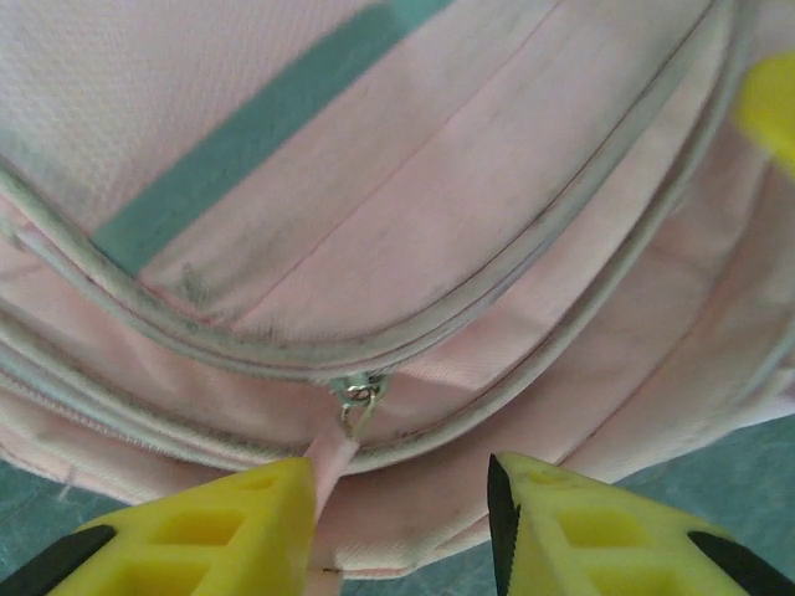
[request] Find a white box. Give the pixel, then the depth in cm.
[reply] This photo doesn't show any white box.
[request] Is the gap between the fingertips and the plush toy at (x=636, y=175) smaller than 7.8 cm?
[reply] I don't see a plush toy.
[request] Estimate the camera's range to the bag at (x=435, y=186). In cm, please.
[reply] 10.8 cm.
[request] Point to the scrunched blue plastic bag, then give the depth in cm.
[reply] I can't see the scrunched blue plastic bag here.
